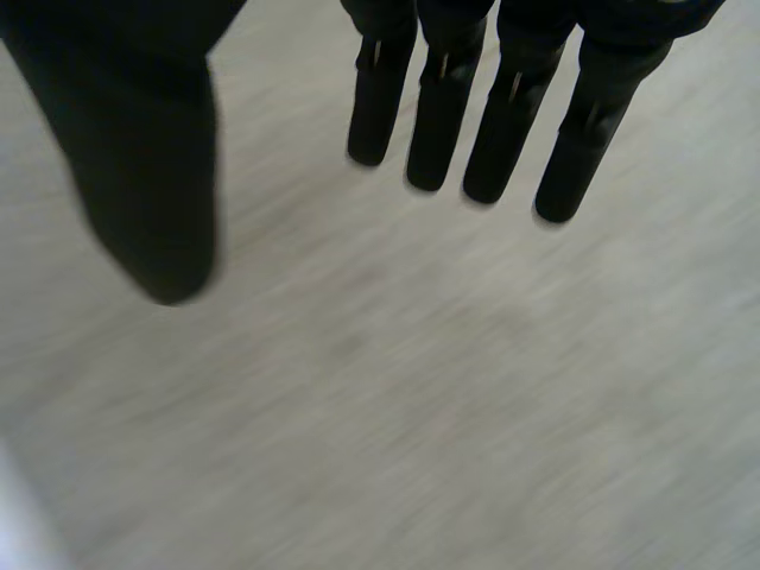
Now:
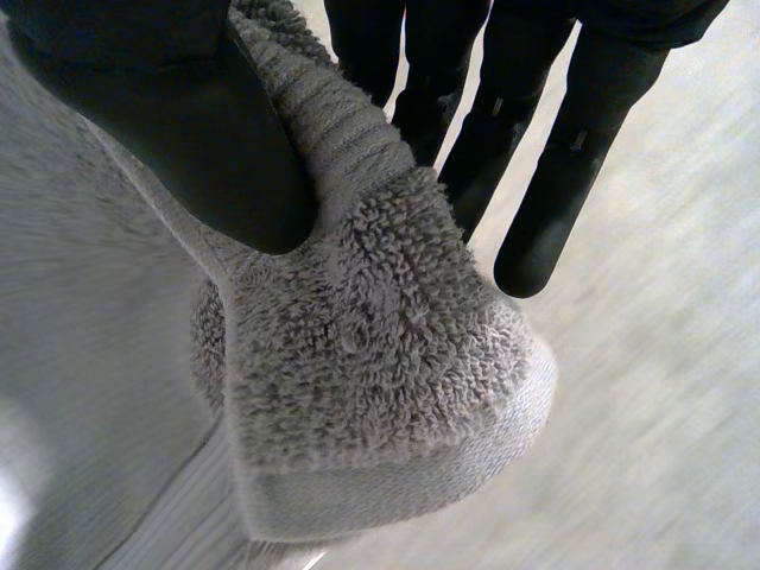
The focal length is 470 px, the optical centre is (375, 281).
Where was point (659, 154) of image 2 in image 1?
[655, 230]
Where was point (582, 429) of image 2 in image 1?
[547, 475]
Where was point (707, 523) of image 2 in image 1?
out of view
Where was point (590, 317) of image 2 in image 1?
[570, 373]
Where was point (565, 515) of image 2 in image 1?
[521, 552]
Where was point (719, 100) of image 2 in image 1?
[715, 188]
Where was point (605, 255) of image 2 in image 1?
[592, 317]
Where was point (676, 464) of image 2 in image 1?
[625, 518]
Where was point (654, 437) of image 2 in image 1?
[610, 491]
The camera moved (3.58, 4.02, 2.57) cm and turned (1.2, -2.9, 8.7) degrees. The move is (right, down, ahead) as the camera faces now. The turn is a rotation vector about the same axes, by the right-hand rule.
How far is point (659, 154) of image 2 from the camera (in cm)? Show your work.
Same point in image 1: (655, 230)
Lens distortion: small
Without the rotation = (655, 230) rotated by (-1.2, 2.9, -8.7) degrees = (677, 194)
Shift in y = 194 - 154 = 40 px
Pixels from centre = 194 - 281 = -87 px
Depth = (focal length × move down - pixels from centre × move ahead) / shift = (470 × 4.02 - (-87) × 2.57) / 40 = (1889.4 - (-223.59)) / 40 = 2112.99 / 40 = 52.8 cm
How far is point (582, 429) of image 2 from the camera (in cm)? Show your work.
Same point in image 1: (547, 475)
Lens distortion: small
Without the rotation = (547, 475) rotated by (-1.2, 2.9, -8.7) degrees = (605, 460)
Shift in y = 460 - 429 = 31 px
Pixels from centre = 460 - 281 = 179 px
Depth = (focal length × move down - pixels from centre × move ahead) / shift = (470 × 4.02 - 179 × 2.57) / 31 = (1889.4 - 460.03) / 31 = 1429.37 / 31 = 46.1 cm
